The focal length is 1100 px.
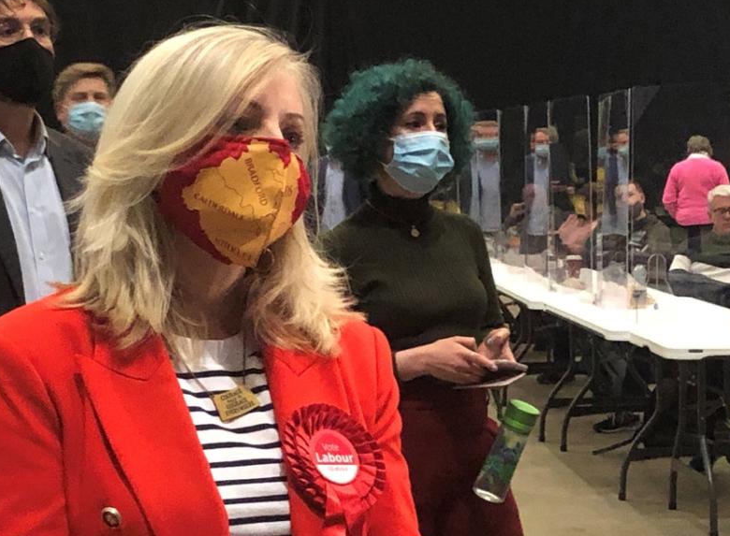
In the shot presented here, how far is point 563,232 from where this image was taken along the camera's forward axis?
655cm

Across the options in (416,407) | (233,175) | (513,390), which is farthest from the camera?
(513,390)

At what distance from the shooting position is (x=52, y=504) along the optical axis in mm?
1238

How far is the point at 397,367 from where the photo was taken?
7.83ft

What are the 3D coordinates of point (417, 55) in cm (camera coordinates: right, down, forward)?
(40, -160, 830)

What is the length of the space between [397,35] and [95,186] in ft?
23.1

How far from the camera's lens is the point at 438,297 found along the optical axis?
251 centimetres

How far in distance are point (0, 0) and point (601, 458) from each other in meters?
4.18

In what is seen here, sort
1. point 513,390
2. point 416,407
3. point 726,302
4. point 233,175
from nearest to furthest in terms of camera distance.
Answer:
point 233,175 < point 416,407 < point 726,302 < point 513,390

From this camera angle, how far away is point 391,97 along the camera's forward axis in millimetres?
2705

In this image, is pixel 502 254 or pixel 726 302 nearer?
pixel 726 302

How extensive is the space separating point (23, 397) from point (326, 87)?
20.8ft

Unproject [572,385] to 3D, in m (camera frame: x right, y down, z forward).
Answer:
(1.47, 0.83, 7.74)

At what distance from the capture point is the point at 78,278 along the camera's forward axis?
1.44m

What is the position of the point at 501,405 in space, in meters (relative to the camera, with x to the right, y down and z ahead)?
(0.64, 0.64, 5.11)

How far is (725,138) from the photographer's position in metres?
6.10

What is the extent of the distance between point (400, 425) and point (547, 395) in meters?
6.03

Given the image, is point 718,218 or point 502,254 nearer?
point 718,218

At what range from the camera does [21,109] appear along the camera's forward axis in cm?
258

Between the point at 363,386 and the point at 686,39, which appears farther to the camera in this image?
the point at 686,39

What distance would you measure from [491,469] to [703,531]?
2.65 m

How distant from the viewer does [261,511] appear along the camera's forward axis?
4.38 ft

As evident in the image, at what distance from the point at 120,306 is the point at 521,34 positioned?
7.76 m
